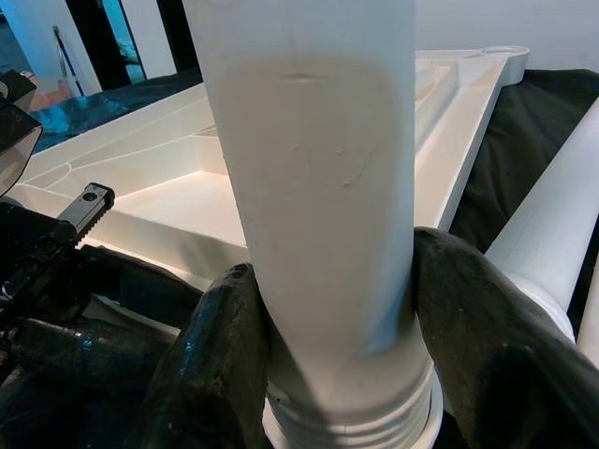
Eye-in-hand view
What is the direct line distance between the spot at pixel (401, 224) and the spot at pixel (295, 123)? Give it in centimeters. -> 2.8 centimeters
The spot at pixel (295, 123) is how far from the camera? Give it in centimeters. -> 5.9 centimeters
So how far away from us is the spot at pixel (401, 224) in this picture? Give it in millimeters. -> 70 millimeters
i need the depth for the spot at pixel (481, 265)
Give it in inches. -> 2.8 inches
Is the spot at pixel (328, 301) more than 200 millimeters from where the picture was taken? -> No
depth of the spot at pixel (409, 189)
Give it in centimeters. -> 7.0 centimeters
